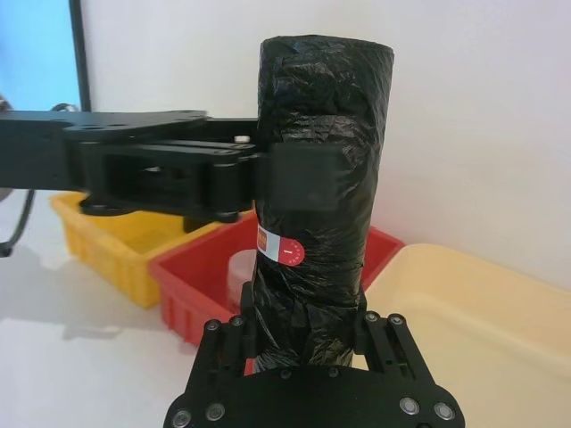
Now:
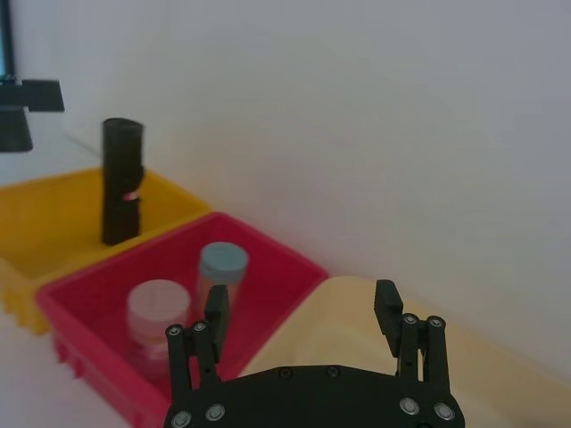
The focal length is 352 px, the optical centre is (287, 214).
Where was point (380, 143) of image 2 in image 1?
[491, 101]
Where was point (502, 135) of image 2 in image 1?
out of view
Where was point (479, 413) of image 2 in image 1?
out of view
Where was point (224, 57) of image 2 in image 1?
hidden
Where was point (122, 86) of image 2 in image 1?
[219, 90]
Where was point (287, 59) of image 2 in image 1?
[383, 34]
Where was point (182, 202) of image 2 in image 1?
hidden
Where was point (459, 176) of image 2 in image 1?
out of view
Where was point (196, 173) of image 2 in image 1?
hidden
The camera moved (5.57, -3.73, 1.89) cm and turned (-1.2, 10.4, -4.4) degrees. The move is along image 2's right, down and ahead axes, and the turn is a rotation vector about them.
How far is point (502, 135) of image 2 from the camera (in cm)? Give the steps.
Match in image 1: out of view, so can't triangulate
Depth by eye ≈ 32.5 cm
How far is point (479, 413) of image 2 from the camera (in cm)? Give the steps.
Match in image 1: out of view, so can't triangulate
Depth by eye ≈ 38.0 cm
